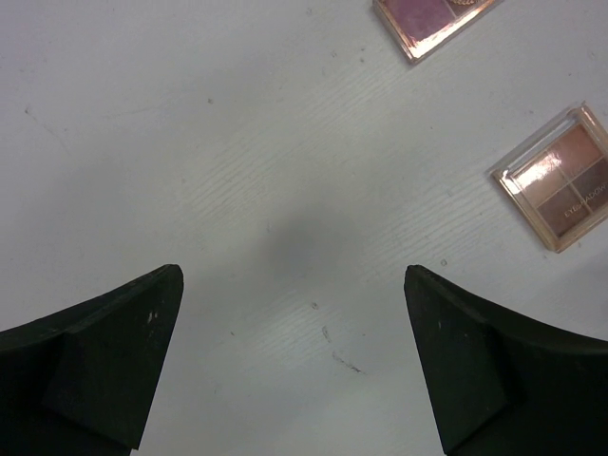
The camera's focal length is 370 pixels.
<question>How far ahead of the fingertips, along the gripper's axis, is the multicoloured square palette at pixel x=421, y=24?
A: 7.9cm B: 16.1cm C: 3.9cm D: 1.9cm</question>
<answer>B</answer>
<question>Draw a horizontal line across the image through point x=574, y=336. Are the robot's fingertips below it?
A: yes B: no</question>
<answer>B</answer>
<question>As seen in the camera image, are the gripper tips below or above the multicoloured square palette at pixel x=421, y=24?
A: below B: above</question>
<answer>A</answer>
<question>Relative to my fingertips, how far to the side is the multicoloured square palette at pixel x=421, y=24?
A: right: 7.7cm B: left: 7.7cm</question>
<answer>A</answer>
